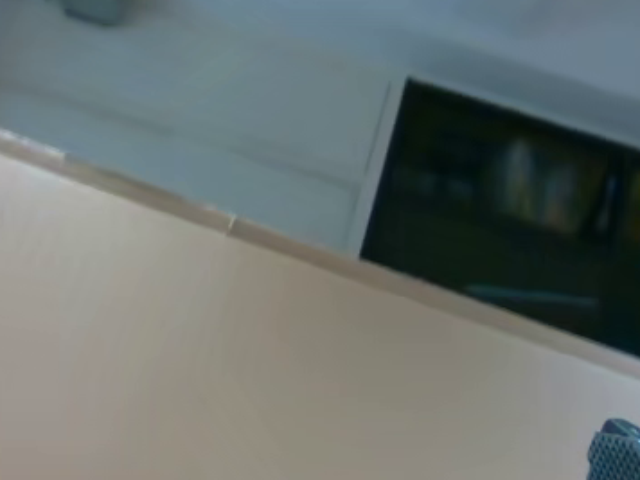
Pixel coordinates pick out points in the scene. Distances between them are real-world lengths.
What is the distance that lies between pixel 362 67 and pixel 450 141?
47.3 cm

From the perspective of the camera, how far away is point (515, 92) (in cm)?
224.4

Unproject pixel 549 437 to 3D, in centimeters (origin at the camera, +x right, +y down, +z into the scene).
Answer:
(35.9, 31.1, 92.6)

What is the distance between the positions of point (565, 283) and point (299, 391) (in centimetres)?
156.8

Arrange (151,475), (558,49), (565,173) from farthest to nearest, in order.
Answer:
(565,173) > (558,49) > (151,475)

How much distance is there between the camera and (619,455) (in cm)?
8.8

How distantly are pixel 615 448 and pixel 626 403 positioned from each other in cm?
100.7

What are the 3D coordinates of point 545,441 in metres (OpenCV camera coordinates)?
(0.353, 0.316, 0.924)

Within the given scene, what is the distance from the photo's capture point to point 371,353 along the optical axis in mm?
902

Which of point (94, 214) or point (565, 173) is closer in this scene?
point (94, 214)

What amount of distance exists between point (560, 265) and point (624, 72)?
2.280ft

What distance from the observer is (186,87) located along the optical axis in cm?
228.8

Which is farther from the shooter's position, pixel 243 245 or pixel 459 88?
pixel 459 88

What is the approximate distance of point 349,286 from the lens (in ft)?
3.003

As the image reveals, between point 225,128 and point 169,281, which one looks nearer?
point 169,281

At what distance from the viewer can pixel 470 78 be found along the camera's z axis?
225.8 cm

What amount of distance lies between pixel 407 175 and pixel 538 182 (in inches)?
19.53

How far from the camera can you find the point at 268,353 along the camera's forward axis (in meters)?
0.876

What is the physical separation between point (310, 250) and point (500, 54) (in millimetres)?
1548

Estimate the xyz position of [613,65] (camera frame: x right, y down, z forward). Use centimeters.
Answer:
(100.1, -59.6, 204.0)

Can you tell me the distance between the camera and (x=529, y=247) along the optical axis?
7.060ft

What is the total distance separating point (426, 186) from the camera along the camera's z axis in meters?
2.154

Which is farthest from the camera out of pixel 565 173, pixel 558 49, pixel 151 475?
pixel 565 173
